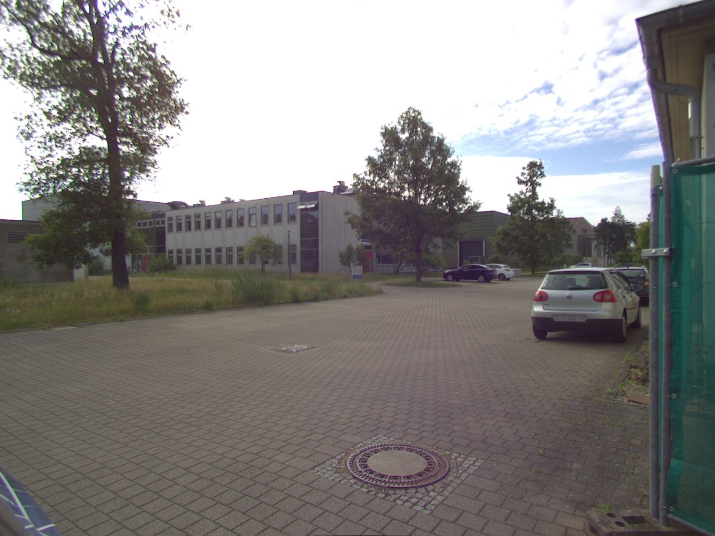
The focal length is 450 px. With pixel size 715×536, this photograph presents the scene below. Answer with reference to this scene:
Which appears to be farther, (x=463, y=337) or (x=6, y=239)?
(x=6, y=239)

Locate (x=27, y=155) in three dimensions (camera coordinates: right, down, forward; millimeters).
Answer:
(-14752, -4908, 20155)

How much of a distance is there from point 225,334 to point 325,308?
589cm

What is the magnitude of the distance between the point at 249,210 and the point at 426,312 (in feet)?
118

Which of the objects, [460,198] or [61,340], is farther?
[460,198]

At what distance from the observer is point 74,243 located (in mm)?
19242

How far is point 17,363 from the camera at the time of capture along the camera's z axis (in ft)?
24.0

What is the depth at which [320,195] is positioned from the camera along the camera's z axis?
135 feet

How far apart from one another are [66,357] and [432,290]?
69.2 ft

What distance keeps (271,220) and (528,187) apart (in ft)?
101

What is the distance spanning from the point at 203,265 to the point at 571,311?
159 feet

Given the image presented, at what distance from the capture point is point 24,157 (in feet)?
68.6

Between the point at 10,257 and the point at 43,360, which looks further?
the point at 10,257

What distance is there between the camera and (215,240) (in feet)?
165

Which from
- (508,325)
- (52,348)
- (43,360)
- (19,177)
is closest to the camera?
(43,360)

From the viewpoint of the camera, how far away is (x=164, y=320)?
1231 cm

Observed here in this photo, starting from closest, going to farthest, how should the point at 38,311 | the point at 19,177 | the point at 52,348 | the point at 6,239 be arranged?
the point at 52,348, the point at 38,311, the point at 19,177, the point at 6,239

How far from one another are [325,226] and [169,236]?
25105 mm

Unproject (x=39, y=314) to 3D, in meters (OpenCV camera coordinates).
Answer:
(-8.11, 1.16, 11.47)

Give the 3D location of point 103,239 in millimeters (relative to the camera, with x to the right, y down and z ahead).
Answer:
(-11257, -1248, 19965)

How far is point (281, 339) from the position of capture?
391 inches

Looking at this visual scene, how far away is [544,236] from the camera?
5034cm

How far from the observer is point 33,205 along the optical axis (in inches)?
845
